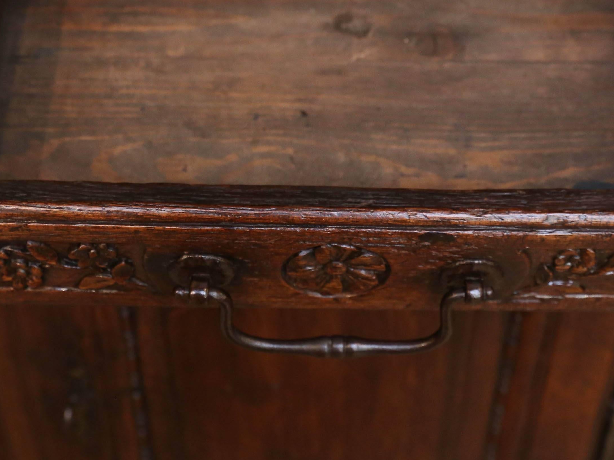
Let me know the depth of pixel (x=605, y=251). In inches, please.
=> 24.8 in
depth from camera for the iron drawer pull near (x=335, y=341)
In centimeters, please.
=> 67.0 cm
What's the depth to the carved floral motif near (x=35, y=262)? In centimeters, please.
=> 64.5 cm
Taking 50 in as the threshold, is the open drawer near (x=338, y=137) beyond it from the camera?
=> No
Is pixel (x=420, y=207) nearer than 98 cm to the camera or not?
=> Yes
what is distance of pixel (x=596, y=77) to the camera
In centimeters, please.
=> 72.9 cm
